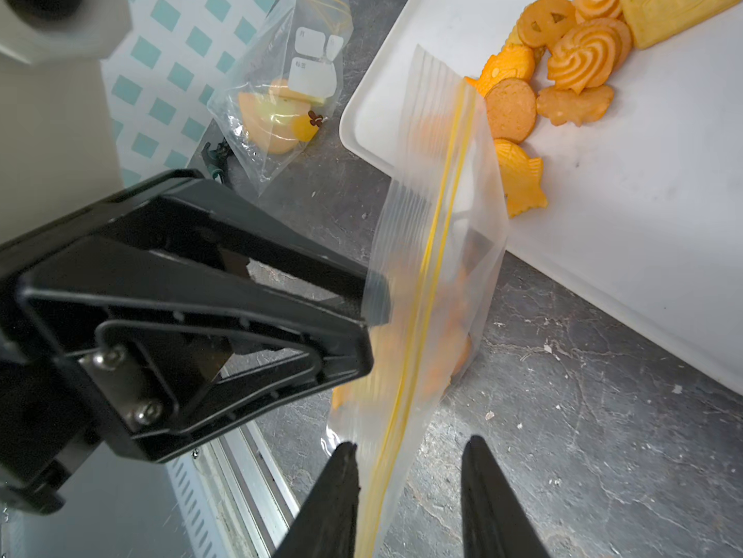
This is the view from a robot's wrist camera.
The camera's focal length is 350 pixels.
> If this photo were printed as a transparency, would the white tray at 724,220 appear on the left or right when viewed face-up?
right
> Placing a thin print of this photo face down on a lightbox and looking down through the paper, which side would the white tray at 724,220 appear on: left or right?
left
